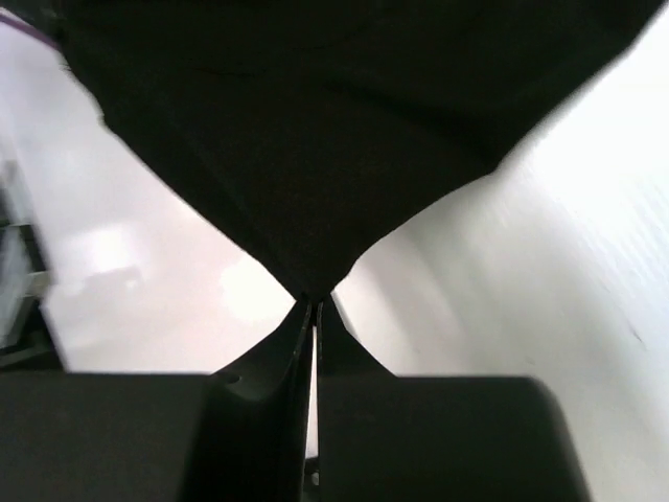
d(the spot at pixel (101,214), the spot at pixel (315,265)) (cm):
45.8
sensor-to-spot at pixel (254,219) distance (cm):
17.7
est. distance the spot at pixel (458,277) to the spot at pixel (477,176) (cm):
6.0
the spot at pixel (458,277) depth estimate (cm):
23.9
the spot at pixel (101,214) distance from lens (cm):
51.3
